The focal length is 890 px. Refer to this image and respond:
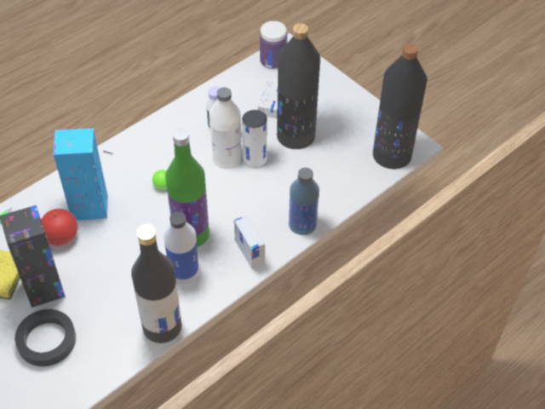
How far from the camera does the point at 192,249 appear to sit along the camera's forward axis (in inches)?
66.12

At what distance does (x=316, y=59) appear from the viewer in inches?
70.93

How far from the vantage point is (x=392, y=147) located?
1.889 m

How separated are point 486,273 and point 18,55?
195.4 cm

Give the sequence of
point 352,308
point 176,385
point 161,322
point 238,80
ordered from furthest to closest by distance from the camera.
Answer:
point 176,385
point 238,80
point 161,322
point 352,308

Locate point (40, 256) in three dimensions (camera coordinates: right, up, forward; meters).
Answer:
(-0.421, -0.095, 1.610)

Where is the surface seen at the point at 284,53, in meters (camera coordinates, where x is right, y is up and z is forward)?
(0.025, 0.306, 1.797)

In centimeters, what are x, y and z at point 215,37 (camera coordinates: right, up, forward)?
(-20.0, 58.8, 313.2)

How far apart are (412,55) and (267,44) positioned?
1.506ft

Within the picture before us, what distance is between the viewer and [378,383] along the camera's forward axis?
5.613 ft

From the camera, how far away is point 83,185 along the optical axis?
1.761 meters

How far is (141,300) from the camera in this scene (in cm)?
156.3

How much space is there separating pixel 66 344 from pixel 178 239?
282 millimetres

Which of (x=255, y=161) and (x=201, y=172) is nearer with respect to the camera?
(x=201, y=172)

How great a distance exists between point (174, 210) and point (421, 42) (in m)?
1.683

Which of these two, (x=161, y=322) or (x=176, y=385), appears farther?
(x=176, y=385)

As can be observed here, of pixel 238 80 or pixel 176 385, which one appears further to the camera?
pixel 176 385

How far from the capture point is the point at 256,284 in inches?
69.07

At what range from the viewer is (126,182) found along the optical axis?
191.2 cm

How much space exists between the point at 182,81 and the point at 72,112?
38.1 centimetres

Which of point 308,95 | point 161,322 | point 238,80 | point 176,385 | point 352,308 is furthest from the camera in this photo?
point 176,385

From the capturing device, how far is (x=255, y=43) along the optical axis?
3115mm

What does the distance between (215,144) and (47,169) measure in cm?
103.4
